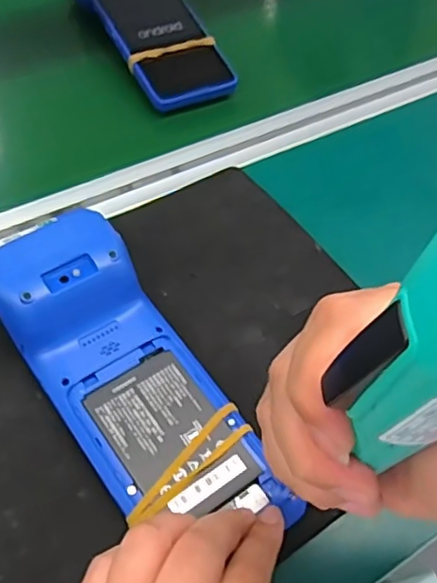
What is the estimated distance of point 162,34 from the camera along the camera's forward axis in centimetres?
54.8

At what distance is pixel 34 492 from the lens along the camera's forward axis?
318 mm

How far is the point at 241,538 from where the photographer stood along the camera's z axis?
0.902 ft

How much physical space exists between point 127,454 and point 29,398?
7.4 cm

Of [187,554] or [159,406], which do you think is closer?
[187,554]

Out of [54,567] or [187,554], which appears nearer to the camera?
[187,554]

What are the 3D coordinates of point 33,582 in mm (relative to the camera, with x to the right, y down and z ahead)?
(-91, 144, 297)

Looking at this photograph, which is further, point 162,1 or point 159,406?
point 162,1

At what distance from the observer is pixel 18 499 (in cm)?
31.6

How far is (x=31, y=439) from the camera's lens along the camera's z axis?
333mm

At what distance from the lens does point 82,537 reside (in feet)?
1.022

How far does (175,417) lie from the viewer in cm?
32.9

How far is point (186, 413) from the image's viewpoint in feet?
1.086

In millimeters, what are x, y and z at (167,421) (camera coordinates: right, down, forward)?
(-28, 71, 327)

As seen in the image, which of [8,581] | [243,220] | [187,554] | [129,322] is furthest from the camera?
[243,220]

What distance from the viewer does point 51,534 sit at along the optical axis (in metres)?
0.309

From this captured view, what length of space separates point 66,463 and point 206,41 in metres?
0.392

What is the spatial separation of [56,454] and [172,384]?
73mm

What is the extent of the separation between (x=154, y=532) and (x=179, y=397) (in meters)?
0.092

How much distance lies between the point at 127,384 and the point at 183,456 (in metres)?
0.052

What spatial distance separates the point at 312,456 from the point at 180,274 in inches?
9.64

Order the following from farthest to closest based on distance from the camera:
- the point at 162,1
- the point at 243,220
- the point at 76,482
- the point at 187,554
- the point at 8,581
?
the point at 162,1
the point at 243,220
the point at 76,482
the point at 8,581
the point at 187,554

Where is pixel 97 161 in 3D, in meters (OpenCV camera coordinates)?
(-0.318, -0.340, 1.614)
